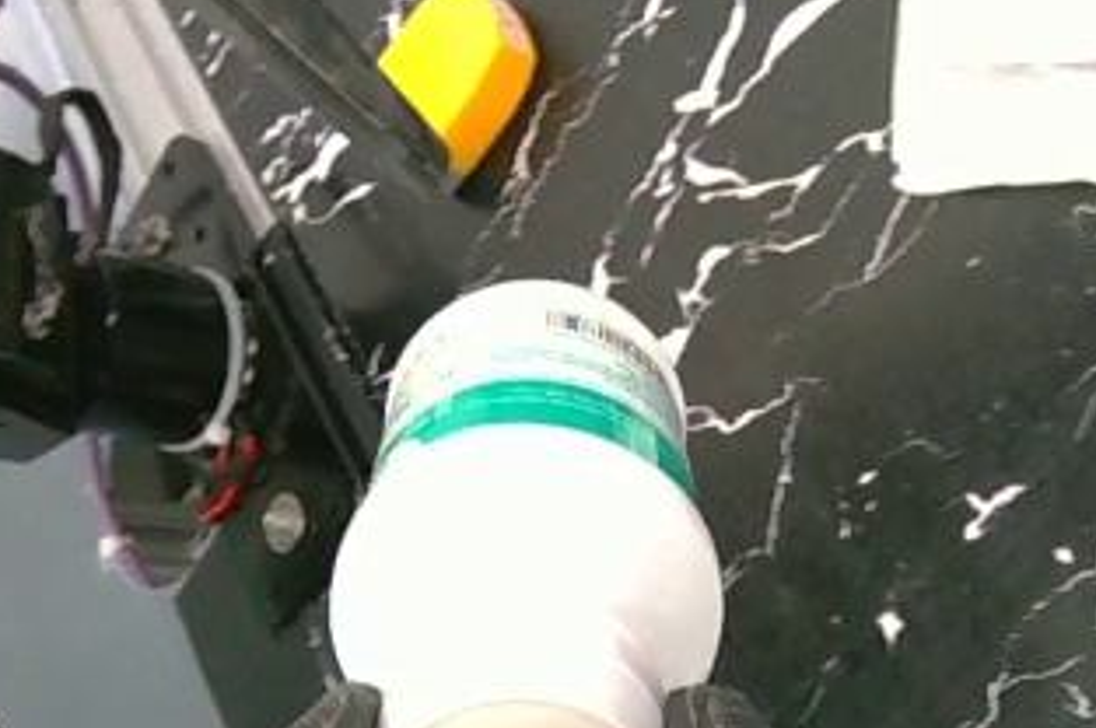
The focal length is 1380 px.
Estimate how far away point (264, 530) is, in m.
0.47
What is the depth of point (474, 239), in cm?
41.2
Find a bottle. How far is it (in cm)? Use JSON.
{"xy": [526, 593], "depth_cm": 13.9}
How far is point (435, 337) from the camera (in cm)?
19.1
